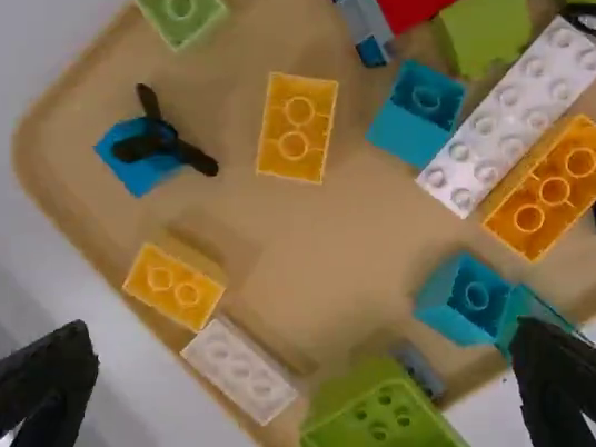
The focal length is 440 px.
**Question:** Would tapping the long white studded brick @ (513,113) from the left move it closer to the middle of the image?
**Answer:** No.

**Question:** If the robot kept only the left half of the image, would the long white studded brick @ (513,113) still be visible?
**Answer:** No.

